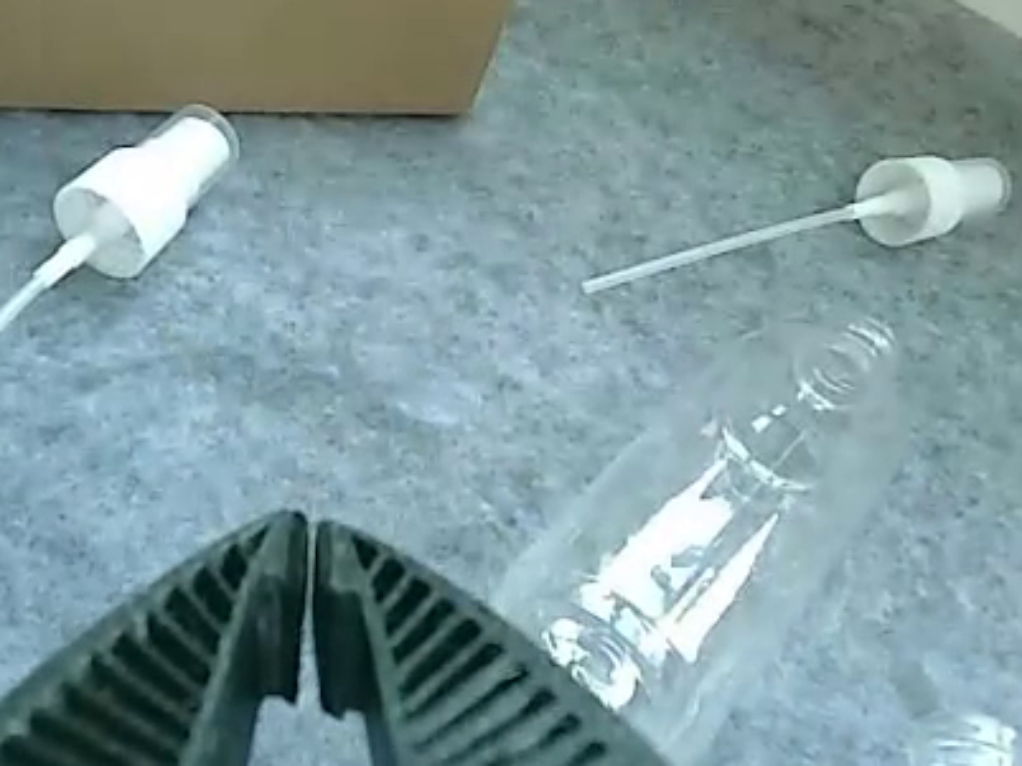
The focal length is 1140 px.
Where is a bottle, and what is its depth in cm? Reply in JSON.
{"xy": [680, 573], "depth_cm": 22.7}
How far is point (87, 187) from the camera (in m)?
0.231
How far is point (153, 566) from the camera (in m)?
0.204
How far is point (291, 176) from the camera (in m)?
0.275
